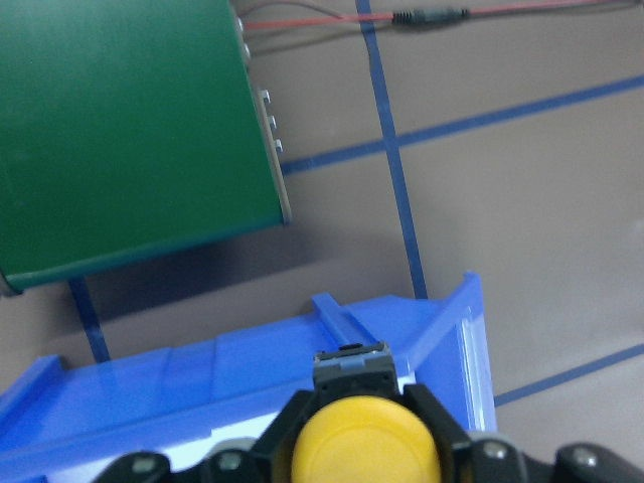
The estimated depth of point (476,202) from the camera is 37.1 centimeters.
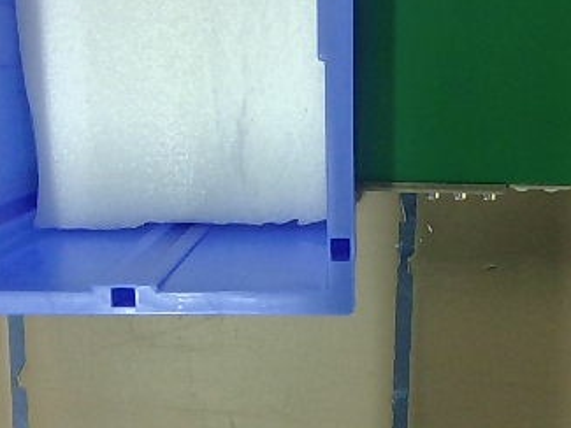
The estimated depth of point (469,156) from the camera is 40.0 centimeters.
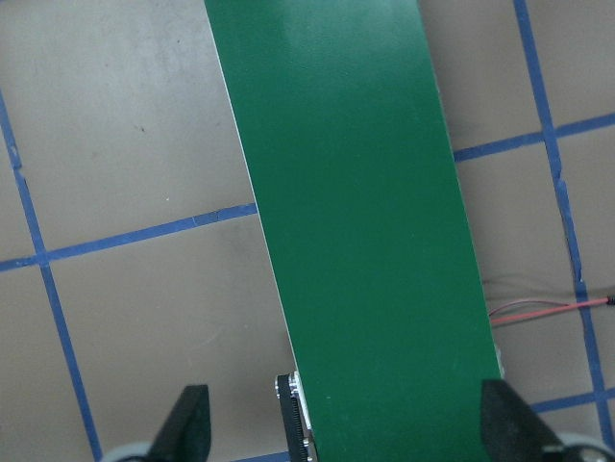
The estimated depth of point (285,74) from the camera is 32.7 centimeters.
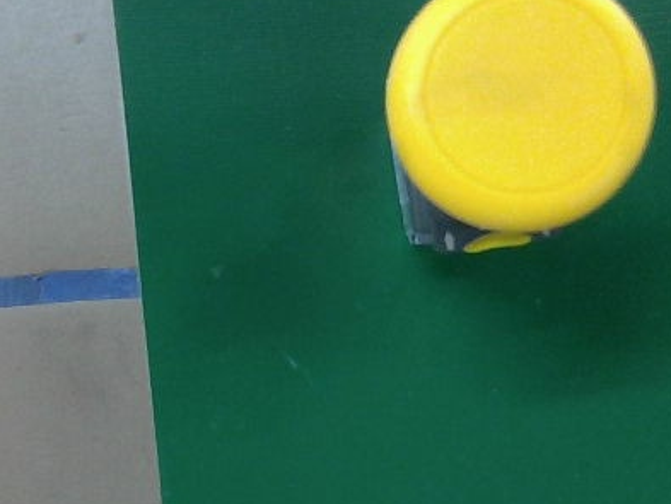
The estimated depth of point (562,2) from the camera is 13.2 centimeters.
